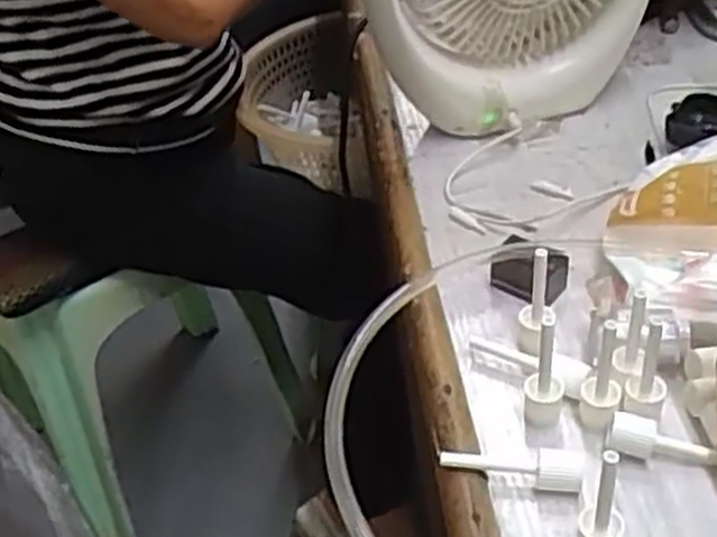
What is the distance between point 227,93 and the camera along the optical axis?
986mm

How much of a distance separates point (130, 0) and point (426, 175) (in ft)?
0.95

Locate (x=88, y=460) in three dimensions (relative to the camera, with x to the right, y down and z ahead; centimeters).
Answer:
(-31.8, 22.7, 110.5)

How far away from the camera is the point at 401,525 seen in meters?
1.07

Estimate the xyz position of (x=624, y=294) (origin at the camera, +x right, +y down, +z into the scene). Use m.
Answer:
(0.144, 0.014, 0.479)

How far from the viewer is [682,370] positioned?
0.45 meters

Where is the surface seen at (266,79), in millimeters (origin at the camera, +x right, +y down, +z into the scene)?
(-118, -247, 1187)

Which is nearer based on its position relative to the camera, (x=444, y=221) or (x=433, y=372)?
(x=433, y=372)

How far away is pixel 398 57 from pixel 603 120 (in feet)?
0.51

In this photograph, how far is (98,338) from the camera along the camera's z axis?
1026mm

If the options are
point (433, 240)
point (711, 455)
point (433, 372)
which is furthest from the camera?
point (433, 240)

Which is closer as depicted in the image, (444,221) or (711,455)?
(711,455)

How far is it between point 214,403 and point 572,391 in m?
1.05

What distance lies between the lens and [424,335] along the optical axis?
1.563ft

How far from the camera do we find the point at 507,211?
1.896 ft

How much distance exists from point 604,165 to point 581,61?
0.08 meters

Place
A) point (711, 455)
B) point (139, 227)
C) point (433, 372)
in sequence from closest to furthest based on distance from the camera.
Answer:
point (711, 455) → point (433, 372) → point (139, 227)

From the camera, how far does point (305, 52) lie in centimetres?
116.1

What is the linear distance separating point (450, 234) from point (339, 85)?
0.64 m

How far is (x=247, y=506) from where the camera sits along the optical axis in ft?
4.36

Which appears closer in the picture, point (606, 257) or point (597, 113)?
point (606, 257)

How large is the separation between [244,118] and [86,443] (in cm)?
42.6

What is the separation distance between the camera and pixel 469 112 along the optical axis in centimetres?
61.9
